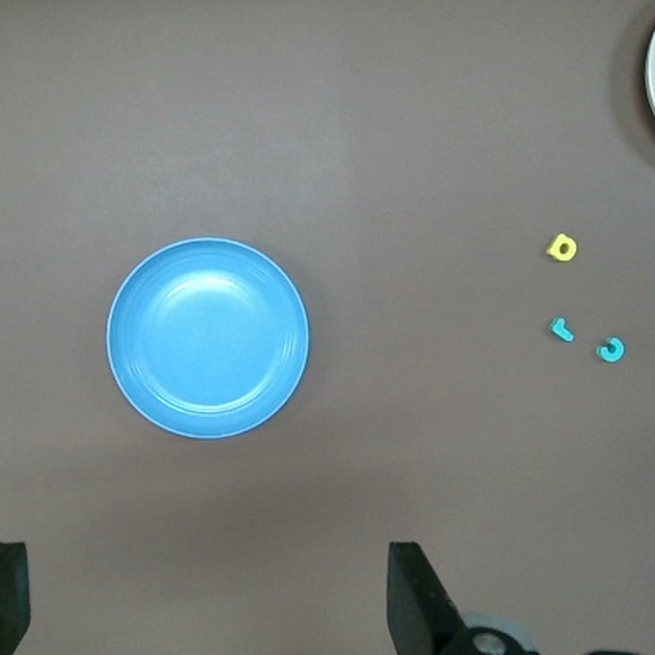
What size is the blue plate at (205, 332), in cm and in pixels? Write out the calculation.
Physical span ≈ 19.8 cm
Edges: (108, 338), (308, 338)
Span in the image = 308 − 108 = 200 px
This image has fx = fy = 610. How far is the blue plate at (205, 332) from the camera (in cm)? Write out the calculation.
Distance = focal length × physical span / span in the image = 610 × 19.8 / 200 = 60.4 cm
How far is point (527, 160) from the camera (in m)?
0.624
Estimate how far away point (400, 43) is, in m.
0.612
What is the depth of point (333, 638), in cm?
65.1
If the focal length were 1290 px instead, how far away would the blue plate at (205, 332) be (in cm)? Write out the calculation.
Distance = focal length × physical span / span in the image = 1290 × 19.8 / 200 = 127.7 cm
